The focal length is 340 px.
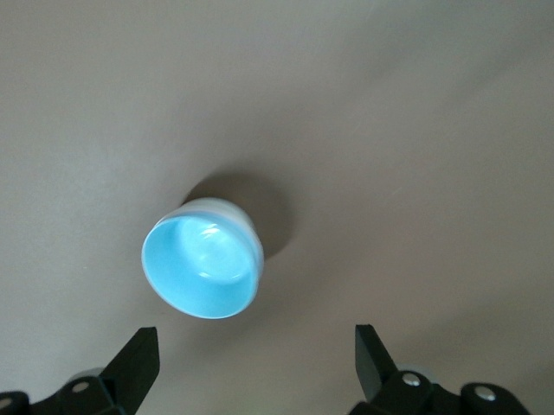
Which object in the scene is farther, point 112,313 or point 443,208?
point 112,313

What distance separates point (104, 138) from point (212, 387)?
395 mm

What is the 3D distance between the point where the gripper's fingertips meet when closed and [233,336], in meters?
0.324

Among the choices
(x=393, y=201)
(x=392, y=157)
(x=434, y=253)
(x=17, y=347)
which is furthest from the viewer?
(x=17, y=347)

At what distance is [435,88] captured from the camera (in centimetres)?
30.9

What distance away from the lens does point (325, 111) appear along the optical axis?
1.058ft

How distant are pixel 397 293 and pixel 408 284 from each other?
18mm

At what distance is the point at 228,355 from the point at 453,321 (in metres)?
0.309

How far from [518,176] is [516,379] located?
0.319m

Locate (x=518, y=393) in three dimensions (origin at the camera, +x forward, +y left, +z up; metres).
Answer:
(0.486, -0.349, -0.271)

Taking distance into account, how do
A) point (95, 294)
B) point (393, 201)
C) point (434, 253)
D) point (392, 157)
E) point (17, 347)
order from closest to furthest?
1. point (392, 157)
2. point (393, 201)
3. point (434, 253)
4. point (95, 294)
5. point (17, 347)

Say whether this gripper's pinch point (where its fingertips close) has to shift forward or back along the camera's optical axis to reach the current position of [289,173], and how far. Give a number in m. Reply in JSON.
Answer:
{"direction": "forward", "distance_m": 0.188}

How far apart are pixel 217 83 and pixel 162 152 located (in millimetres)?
92

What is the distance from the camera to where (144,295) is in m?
0.429

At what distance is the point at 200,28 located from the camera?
293mm

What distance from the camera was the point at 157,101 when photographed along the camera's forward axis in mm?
322

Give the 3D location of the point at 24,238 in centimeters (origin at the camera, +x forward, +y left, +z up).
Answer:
(39.2, 30.1, -3.5)

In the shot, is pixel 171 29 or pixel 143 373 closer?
pixel 143 373

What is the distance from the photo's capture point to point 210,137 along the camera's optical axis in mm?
338

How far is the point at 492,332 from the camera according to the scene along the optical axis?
440mm

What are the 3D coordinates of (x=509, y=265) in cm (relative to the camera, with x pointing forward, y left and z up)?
(39.2, -27.2, -6.7)

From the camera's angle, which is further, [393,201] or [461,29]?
[393,201]

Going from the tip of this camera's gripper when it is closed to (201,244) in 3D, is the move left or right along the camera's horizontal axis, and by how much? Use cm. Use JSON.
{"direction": "left", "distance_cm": 7.4}

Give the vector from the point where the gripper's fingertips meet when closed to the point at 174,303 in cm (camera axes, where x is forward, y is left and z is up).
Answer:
(19.4, 10.1, -4.1)

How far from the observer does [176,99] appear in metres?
0.321

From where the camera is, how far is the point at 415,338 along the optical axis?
447 millimetres

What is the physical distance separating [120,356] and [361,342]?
9.1cm
